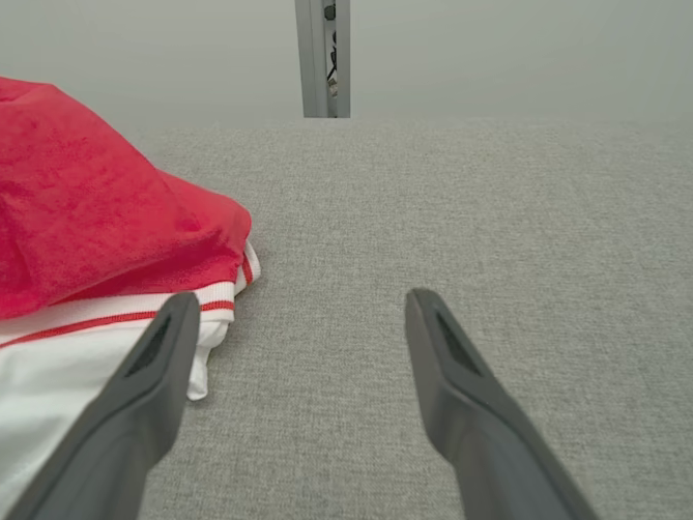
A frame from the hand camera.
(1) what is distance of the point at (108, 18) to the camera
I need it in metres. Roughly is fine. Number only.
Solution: 0.63
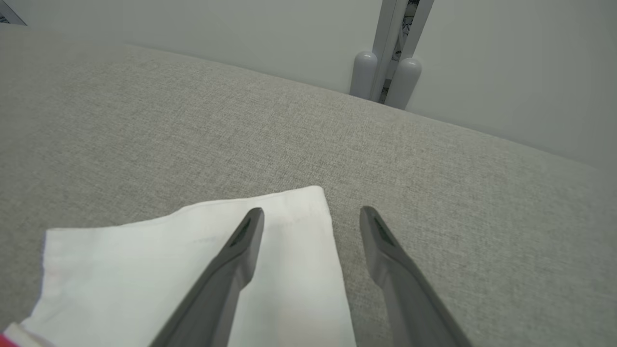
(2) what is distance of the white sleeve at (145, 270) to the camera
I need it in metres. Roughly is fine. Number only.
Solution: 0.11
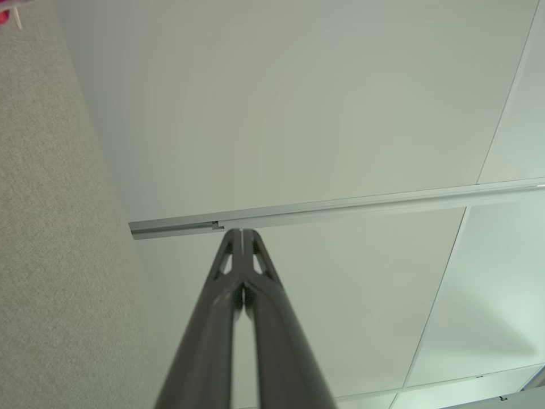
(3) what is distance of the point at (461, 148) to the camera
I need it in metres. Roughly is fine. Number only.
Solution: 0.78
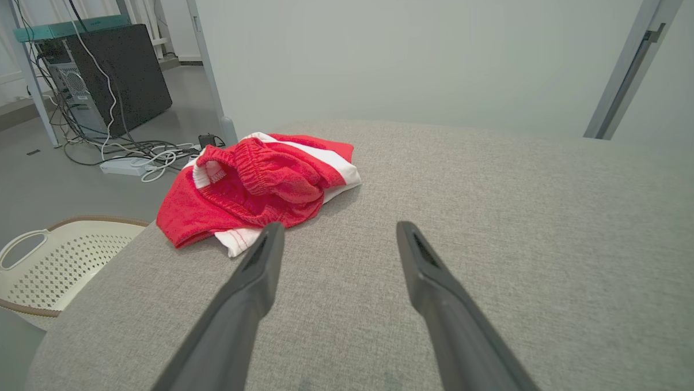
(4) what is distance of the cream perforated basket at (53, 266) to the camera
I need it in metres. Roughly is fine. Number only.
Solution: 0.60
